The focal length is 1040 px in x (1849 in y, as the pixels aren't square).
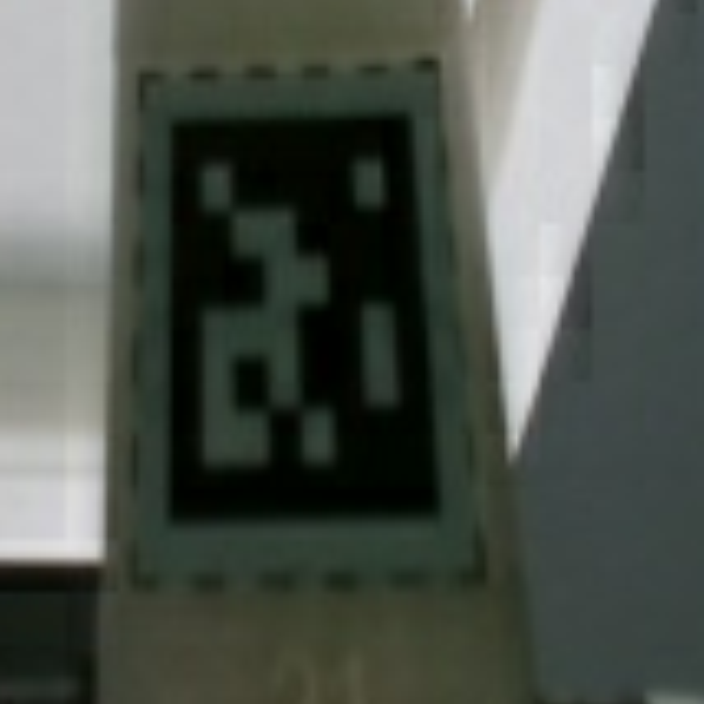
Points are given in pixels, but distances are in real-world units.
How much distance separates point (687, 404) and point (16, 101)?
0.18 meters

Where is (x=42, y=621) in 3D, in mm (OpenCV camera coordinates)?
(-91, 45, 304)

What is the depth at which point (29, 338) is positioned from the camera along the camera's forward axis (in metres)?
0.23

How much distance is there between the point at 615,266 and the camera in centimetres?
26.6

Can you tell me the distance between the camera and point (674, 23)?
231 millimetres

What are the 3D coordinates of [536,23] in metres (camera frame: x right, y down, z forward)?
(0.032, -0.033, 0.185)

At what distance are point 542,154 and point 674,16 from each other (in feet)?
0.16

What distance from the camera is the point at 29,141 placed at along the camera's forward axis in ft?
0.71

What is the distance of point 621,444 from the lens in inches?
11.85

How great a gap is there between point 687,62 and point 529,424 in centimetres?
7.6

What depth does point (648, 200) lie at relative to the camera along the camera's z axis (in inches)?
10.11

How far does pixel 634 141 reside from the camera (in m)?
0.25

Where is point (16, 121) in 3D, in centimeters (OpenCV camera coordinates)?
(-7.1, -2.7, 21.4)

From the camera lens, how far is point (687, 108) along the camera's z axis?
24.4cm

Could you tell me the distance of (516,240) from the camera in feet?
0.69
